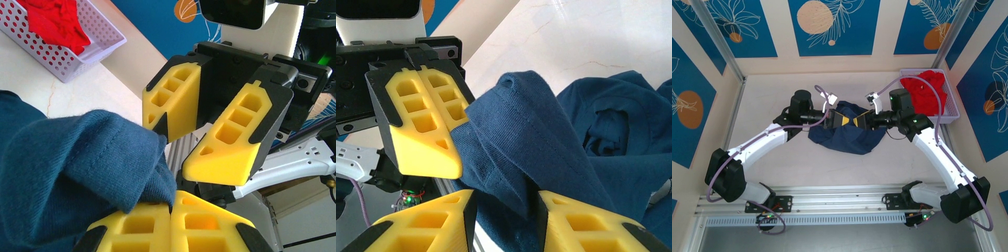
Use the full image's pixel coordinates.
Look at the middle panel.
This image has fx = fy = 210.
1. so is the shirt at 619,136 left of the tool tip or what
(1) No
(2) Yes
1
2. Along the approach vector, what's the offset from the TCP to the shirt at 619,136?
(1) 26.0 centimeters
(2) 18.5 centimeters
2
